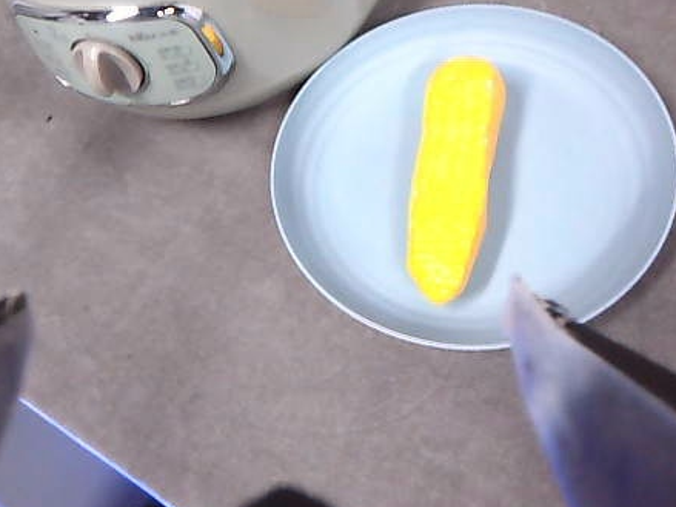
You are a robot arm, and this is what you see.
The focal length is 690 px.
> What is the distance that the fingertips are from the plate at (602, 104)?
29.6 centimetres
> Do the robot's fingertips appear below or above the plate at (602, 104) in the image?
below
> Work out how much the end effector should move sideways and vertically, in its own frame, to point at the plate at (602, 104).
right 17.2 centimetres / down 2.5 centimetres
